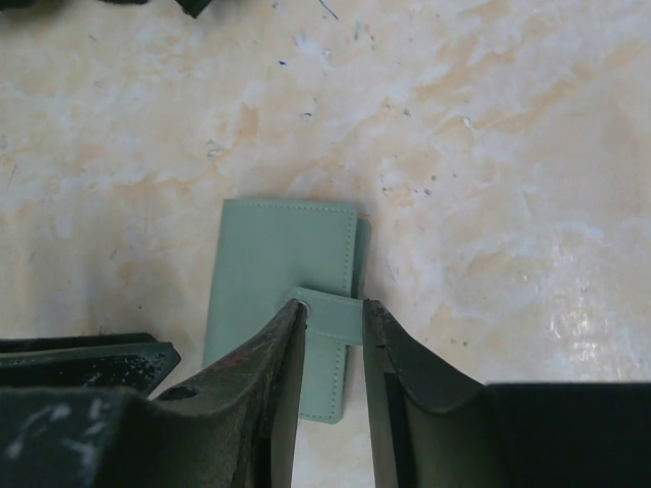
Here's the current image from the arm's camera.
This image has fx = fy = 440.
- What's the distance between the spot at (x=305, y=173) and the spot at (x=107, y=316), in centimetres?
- 14.6 centimetres
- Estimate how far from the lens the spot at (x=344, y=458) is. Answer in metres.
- 0.220 metres
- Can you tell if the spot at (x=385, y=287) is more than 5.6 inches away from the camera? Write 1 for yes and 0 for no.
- 1
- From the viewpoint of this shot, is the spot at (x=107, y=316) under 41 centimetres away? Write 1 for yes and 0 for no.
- 1
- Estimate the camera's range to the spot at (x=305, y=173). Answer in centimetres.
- 23.8 centimetres
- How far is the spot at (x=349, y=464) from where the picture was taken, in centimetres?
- 21.9 centimetres
